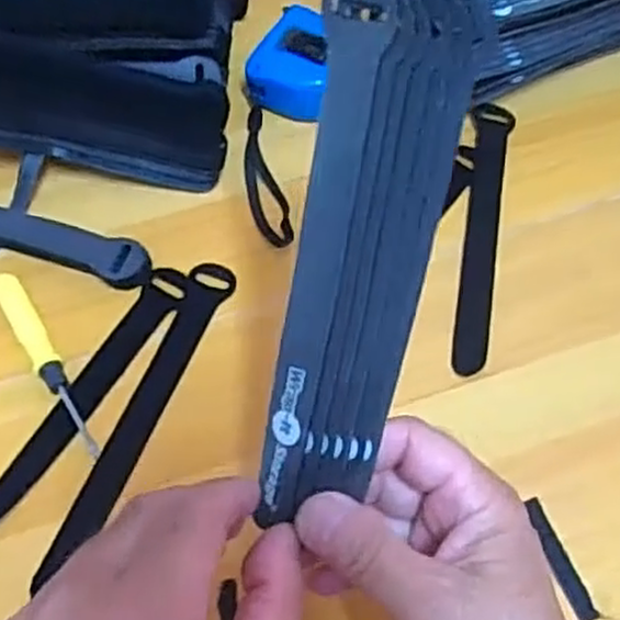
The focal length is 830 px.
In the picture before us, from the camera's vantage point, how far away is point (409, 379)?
441 millimetres

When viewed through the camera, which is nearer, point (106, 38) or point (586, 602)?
point (586, 602)

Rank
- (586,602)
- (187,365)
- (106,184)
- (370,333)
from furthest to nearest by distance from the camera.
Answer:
(106,184)
(187,365)
(586,602)
(370,333)

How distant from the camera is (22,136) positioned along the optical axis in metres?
0.486

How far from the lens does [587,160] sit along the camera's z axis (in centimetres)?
52.5

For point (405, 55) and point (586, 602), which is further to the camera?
point (586, 602)

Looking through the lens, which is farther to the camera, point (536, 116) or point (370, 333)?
point (536, 116)

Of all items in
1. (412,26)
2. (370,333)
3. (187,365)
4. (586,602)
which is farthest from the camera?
(187,365)

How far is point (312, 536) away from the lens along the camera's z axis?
0.303m

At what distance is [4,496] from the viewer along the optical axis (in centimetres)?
41.0

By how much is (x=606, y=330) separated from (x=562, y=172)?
0.391ft

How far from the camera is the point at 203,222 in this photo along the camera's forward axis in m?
0.505

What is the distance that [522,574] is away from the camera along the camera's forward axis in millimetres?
290

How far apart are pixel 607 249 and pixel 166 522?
32.3cm

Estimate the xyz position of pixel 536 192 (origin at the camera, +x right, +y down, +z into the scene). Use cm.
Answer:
(13.8, -7.2, 50.3)

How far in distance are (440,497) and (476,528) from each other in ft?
0.060

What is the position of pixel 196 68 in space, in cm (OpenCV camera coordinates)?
(-6.8, -14.6, 50.7)

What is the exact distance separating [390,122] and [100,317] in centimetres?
25.0

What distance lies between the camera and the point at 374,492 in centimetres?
33.4

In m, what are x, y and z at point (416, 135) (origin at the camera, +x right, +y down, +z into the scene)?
(0.034, -0.056, 0.265)

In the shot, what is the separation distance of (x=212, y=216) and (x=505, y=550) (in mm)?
289

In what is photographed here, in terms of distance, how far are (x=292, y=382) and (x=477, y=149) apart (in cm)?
27.9

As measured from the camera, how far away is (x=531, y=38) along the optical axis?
1.668 ft
